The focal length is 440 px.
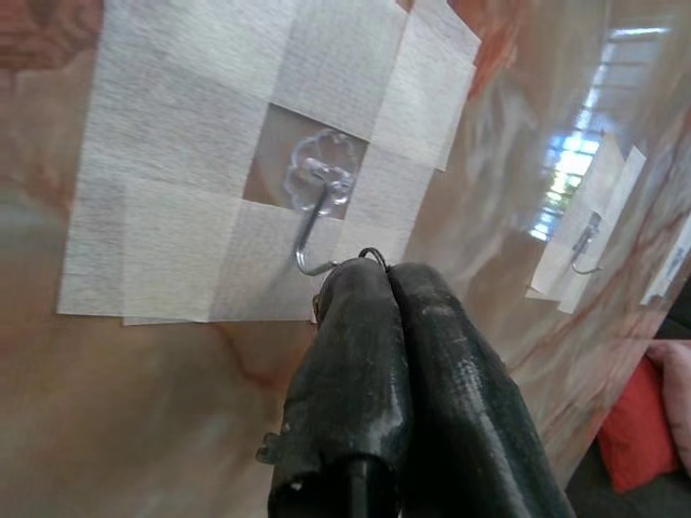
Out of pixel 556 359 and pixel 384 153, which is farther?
pixel 556 359

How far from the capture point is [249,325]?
12.7cm

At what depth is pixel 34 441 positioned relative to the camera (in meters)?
0.101

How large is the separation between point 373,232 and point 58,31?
0.313ft

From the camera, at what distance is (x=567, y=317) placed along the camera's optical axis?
12.36 inches

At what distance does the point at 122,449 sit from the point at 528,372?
27.1 cm

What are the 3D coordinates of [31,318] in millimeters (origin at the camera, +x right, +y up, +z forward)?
(-65, -14, 90)

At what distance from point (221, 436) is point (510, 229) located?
15.2cm

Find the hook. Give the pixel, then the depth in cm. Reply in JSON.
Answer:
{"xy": [311, 220], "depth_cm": 12.5}

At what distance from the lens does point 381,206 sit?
0.461ft

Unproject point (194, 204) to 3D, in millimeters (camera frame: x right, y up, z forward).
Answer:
(-35, 11, 102)

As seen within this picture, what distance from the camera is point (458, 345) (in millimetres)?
63

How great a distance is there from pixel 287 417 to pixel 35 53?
74 mm

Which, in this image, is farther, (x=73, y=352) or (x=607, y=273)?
(x=607, y=273)

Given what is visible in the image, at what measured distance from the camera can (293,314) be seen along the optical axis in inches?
5.33

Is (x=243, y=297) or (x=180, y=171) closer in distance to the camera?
(x=180, y=171)

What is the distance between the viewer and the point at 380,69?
4.65 inches

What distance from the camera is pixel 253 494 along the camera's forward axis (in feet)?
0.528
